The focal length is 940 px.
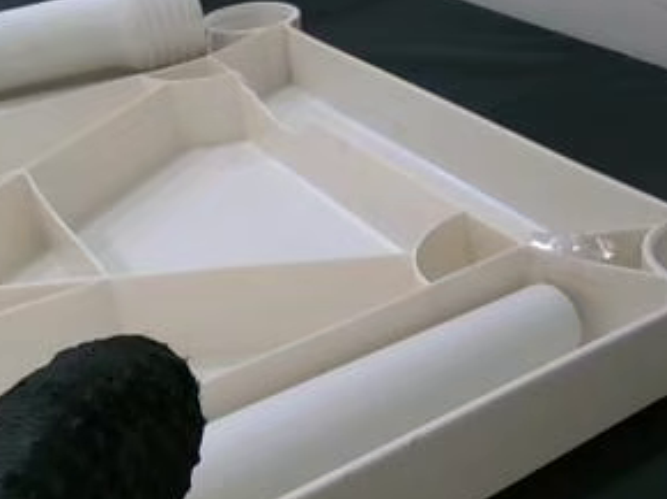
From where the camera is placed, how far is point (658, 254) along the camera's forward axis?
26.4 centimetres

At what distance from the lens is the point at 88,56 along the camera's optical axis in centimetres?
44.8

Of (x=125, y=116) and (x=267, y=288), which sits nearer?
(x=267, y=288)

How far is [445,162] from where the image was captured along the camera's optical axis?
37.0 centimetres

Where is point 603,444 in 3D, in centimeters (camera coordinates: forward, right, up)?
(24.2, 7.2, -5.2)

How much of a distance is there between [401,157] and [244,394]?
17.5 cm

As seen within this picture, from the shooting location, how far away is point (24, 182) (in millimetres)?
368

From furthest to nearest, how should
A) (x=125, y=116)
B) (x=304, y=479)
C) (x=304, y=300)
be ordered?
(x=125, y=116)
(x=304, y=300)
(x=304, y=479)

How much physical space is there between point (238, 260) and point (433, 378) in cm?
12.1

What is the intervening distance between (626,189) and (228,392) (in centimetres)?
14.5

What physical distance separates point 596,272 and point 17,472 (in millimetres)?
217

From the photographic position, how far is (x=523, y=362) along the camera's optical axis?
252 millimetres

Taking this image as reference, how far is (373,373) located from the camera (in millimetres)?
237

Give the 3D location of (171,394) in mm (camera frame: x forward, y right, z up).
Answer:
(95, -16, -15)

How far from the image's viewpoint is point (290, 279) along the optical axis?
289 millimetres

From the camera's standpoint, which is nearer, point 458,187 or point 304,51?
point 458,187

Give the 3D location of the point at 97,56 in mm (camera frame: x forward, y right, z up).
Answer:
(449, -108, 90)

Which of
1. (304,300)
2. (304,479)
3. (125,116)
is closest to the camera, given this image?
(304,479)

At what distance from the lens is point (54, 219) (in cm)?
34.9

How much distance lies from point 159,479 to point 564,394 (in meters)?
0.15

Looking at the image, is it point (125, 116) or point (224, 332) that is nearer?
point (224, 332)

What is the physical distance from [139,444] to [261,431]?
0.13m

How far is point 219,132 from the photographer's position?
0.43 meters
